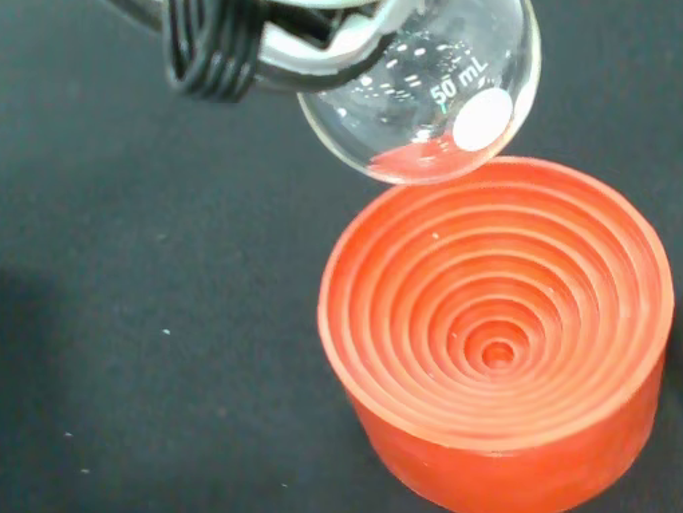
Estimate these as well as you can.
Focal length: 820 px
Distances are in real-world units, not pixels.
Q1. Please compute the straight-line distance between the spot at [607, 121] and the spot at [269, 444]. A rough figure will do.
A1. about 18 centimetres

Q2. Tell me the distance from the viewpoint to the red ribbed stand at pixel [504, 332]. A rough figure will do.
A2. about 26 centimetres

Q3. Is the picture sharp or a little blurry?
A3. A little blurry

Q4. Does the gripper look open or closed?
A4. Closed around something

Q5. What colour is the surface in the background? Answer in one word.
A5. Black

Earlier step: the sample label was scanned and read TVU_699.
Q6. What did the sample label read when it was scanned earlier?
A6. TVU_699

Q7. If you stretched a string from the spot at [94, 60] straight to the red ribbed stand at pixel [504, 332], how long would it be? A rough figure will do.
A7. about 26 centimetres

